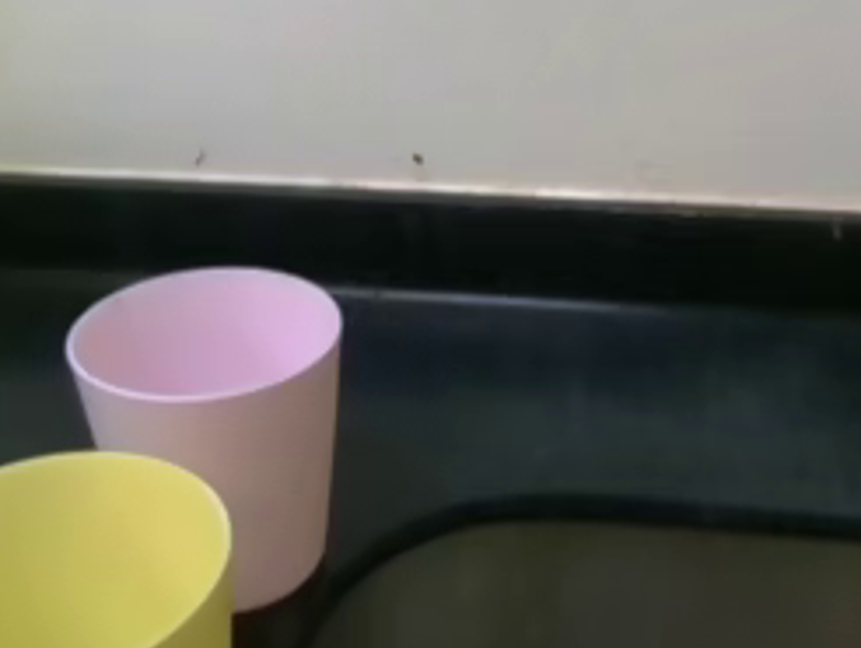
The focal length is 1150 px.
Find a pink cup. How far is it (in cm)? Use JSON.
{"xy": [208, 352], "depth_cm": 35.5}
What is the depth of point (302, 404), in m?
0.312
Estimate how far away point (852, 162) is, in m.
0.482
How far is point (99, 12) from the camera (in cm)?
49.7
